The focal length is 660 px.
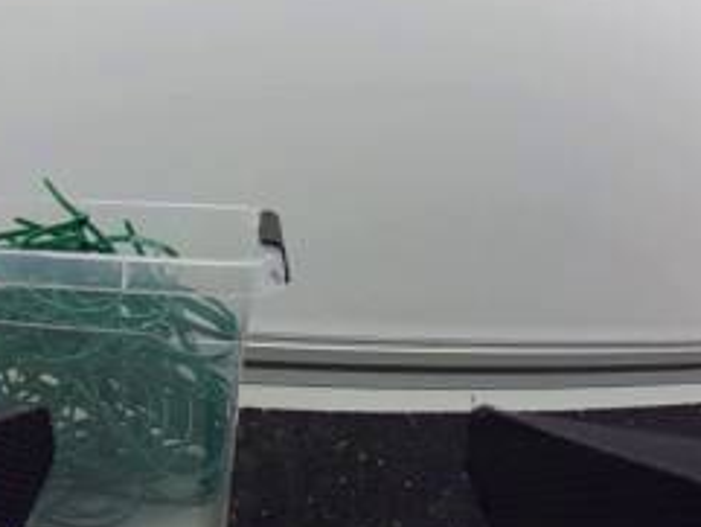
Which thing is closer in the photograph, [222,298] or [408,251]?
[222,298]

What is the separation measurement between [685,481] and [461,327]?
61.7 cm

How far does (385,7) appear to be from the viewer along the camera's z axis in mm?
588

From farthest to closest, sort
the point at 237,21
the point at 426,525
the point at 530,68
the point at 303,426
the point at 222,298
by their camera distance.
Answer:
the point at 530,68, the point at 237,21, the point at 303,426, the point at 426,525, the point at 222,298

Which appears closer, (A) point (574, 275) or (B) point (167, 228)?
(B) point (167, 228)

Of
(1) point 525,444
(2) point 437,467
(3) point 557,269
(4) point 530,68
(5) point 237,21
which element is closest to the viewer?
(1) point 525,444

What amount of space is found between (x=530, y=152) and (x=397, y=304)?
0.202m

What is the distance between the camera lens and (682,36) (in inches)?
24.81

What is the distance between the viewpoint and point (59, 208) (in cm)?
44.0

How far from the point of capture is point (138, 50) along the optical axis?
0.568 metres

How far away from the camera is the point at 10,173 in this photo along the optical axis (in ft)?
1.891

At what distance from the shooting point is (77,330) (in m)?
0.295

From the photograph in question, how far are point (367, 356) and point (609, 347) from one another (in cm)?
26.8

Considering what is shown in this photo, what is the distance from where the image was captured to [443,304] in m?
0.661

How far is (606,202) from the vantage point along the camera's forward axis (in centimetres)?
66.0

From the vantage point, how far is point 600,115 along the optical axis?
25.11 inches

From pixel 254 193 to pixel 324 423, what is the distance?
0.757ft

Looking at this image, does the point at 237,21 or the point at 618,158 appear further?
the point at 618,158

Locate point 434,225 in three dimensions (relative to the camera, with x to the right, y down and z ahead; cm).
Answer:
(8.3, -3.7, 64.2)

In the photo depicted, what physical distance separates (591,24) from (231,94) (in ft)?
1.221

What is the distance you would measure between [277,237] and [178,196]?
11.29 inches

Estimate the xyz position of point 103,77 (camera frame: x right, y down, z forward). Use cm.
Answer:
(-22.8, -17.5, 56.9)

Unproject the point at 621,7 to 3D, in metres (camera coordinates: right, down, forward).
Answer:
(0.290, -0.262, 0.615)
